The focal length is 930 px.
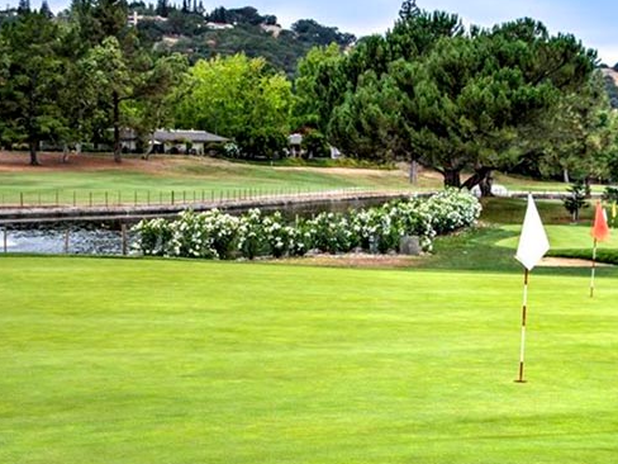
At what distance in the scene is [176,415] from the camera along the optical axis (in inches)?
394

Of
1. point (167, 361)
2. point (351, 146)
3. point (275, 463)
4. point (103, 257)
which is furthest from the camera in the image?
point (351, 146)

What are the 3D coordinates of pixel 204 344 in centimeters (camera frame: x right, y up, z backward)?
(-164, -176, -1447)

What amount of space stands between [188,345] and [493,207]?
6677cm

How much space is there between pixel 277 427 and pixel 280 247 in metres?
30.2

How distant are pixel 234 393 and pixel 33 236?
1805 inches

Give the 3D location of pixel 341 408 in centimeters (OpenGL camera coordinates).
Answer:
(37, -201, -1050)

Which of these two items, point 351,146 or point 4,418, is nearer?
point 4,418

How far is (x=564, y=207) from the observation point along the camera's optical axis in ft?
262

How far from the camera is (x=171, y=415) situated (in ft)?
32.9

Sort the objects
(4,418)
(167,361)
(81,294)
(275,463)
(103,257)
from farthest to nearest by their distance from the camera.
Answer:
(103,257)
(81,294)
(167,361)
(4,418)
(275,463)

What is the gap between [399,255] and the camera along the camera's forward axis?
138 ft

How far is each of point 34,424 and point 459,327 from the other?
29.4 feet

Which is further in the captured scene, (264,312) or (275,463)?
(264,312)

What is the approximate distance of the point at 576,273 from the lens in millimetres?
34175

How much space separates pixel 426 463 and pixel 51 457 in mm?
3404

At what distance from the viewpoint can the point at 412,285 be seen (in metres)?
23.7

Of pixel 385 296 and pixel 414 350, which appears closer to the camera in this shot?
pixel 414 350

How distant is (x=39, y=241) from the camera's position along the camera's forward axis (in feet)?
169

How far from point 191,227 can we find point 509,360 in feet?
81.0

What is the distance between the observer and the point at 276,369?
1258 cm

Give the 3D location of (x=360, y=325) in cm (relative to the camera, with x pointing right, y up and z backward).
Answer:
(93, -170, -1691)

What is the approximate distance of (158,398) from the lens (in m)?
10.9
